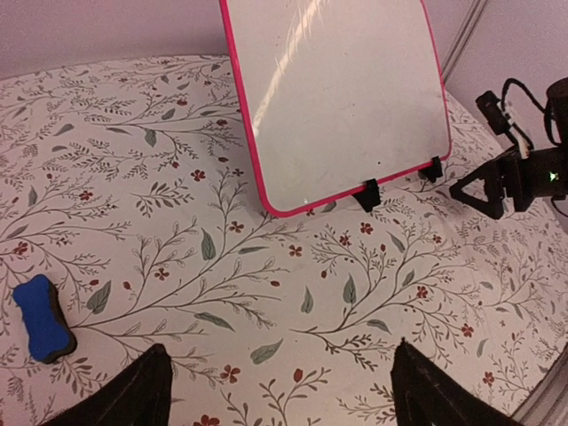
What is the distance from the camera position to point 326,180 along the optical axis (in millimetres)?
313

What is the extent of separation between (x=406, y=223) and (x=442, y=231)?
0.058m

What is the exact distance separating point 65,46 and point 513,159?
72.7 centimetres

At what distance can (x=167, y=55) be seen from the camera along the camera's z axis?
49.7 centimetres

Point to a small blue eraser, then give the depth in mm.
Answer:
[43,318], 175 mm

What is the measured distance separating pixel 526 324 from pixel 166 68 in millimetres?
683

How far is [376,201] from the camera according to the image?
34.0 cm

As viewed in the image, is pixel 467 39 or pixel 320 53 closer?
pixel 320 53

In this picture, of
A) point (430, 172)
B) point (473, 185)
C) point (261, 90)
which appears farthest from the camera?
point (473, 185)

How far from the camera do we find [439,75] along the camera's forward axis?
401 millimetres

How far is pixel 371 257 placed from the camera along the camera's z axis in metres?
0.309

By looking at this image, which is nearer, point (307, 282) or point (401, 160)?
point (307, 282)

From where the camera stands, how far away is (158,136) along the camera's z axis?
353 millimetres

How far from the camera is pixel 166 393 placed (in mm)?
91

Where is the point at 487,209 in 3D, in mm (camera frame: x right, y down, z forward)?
(238, 1, 295)

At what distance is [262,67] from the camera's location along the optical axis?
0.262 meters

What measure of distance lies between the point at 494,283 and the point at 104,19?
2.487 feet

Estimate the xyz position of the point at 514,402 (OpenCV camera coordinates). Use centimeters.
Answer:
(26.3, 21.9, 22.2)
